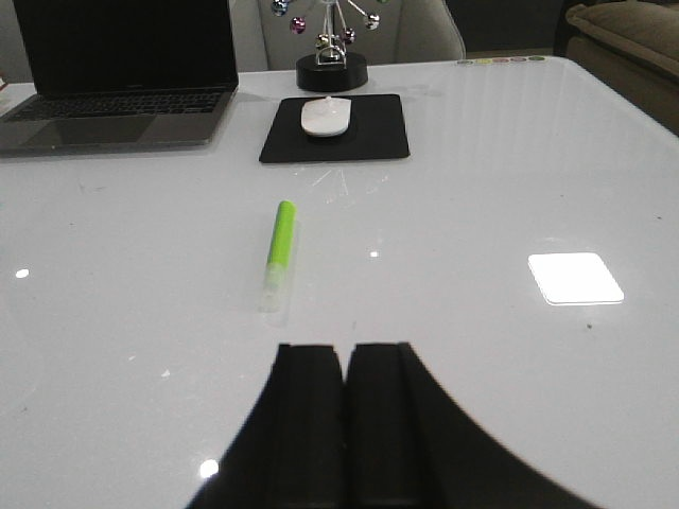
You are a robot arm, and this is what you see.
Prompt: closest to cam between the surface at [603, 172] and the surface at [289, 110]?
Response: Between the surface at [603, 172] and the surface at [289, 110], the one more in the foreground is the surface at [603, 172].

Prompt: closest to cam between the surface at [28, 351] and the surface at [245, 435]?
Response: Between the surface at [28, 351] and the surface at [245, 435], the one more in the foreground is the surface at [245, 435].

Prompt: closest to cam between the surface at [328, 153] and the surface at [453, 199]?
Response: Between the surface at [328, 153] and the surface at [453, 199], the one more in the foreground is the surface at [453, 199].

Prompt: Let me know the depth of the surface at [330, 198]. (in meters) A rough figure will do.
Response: The surface at [330, 198] is at a depth of 0.49 metres.

